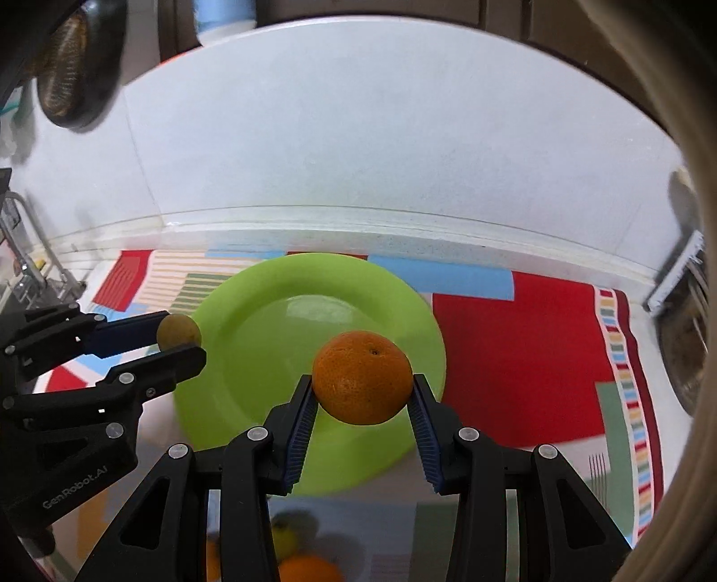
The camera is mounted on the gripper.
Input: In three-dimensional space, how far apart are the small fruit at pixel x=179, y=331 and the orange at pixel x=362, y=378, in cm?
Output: 10.1 cm.
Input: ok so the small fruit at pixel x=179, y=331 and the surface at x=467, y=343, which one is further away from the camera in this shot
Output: The surface at x=467, y=343.
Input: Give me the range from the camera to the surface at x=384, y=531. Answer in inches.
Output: 5.3 in.
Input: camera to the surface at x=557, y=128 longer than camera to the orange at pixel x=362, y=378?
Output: Yes.
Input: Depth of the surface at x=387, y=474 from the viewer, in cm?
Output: 16.2 cm.
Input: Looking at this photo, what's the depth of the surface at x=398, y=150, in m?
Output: 0.206 m.
